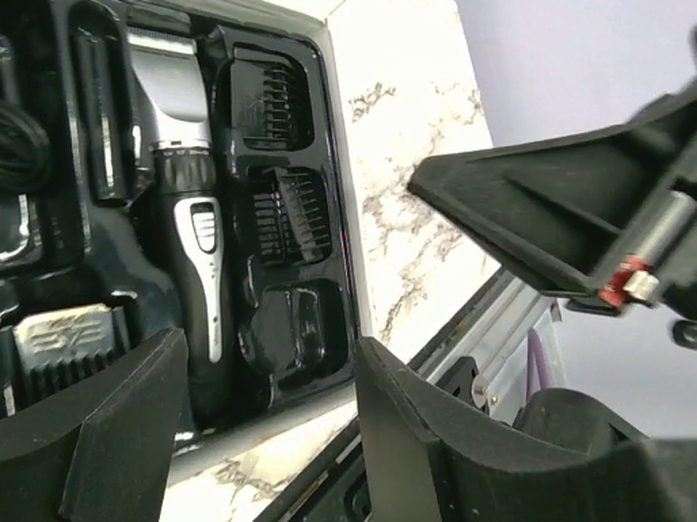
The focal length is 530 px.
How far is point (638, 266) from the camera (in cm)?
19.2
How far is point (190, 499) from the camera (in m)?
0.284
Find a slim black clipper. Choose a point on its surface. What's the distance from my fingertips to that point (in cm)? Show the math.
Where the fingertips would meet: at (265, 350), depth ≈ 14.9 cm
Slim black clipper: at (183, 223), depth ≈ 23.3 cm
Forward = object depth − fingertip depth = 23.3 − 14.9 = 8.4 cm
Right of the fingertips ≈ -4.0 cm
Down from the fingertips ≈ -4.5 cm
Total distance = √(forward² + right² + down²) = √(8.4² + (-4.0)² + (-4.5)²) = 10.3 cm
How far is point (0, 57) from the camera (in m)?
0.206
